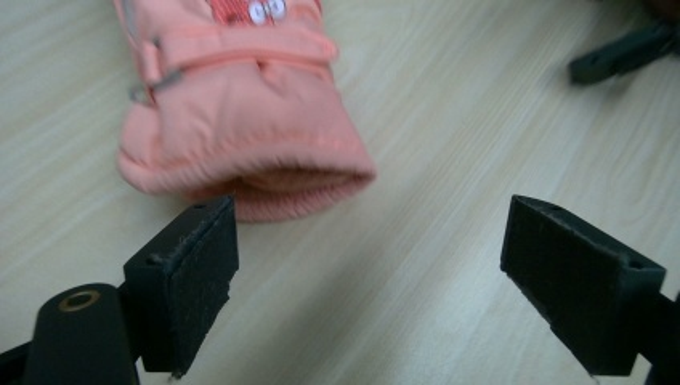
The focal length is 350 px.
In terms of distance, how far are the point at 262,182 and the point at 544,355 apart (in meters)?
0.139

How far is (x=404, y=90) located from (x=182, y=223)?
5.89 inches

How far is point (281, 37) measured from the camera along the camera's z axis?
0.457ft

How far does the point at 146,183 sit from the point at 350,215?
83mm

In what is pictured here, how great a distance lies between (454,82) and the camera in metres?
0.197

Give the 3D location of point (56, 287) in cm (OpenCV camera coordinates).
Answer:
(-11.1, 3.7, 13.5)

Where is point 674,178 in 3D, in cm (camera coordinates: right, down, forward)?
(18.1, -0.8, 18.8)

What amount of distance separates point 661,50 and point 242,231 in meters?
0.229

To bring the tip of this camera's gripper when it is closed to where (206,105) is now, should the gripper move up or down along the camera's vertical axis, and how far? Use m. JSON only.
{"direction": "up", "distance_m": 0.037}

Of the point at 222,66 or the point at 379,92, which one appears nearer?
the point at 222,66

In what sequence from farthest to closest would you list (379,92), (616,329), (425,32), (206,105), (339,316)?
(425,32) → (379,92) → (339,316) → (206,105) → (616,329)

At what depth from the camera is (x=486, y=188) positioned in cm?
17.3

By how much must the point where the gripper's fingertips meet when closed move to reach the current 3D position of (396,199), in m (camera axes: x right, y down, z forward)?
(0.017, -0.004, 0.052)

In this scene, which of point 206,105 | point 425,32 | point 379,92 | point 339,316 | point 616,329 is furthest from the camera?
point 425,32

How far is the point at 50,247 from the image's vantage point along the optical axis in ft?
0.460

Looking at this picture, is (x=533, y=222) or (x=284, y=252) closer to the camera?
(x=533, y=222)

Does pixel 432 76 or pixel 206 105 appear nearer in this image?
pixel 206 105

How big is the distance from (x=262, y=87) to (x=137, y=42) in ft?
0.197

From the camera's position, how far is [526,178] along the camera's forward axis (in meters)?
0.178

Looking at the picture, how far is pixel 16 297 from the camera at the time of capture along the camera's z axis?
0.436ft

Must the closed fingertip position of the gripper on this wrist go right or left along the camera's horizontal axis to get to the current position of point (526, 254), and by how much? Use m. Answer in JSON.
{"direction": "right", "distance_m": 0.035}

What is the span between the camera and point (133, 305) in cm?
6.0

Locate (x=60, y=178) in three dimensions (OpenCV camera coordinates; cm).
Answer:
(-12.2, -0.6, 15.1)

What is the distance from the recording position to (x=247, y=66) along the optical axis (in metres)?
0.126

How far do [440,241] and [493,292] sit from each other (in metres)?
0.032

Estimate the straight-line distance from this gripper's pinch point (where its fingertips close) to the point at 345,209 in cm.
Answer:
4.8

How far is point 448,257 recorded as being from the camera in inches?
6.22
